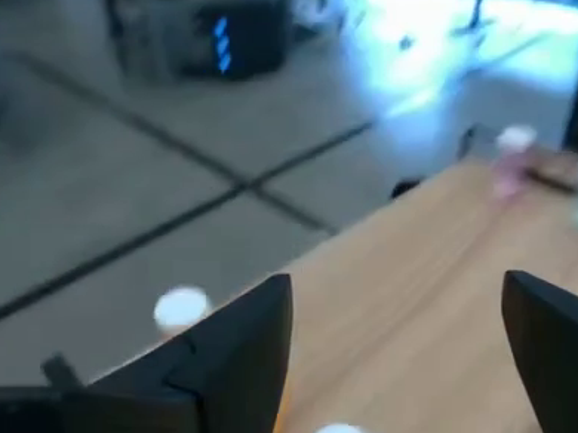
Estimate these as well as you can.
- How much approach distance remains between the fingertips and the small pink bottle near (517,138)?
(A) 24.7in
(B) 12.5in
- (B) 12.5in
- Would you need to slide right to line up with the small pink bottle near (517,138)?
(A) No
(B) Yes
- (B) Yes
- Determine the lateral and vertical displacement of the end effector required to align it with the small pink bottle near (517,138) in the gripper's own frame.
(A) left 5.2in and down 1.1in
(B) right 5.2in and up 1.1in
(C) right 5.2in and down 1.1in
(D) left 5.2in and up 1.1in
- (C) right 5.2in and down 1.1in
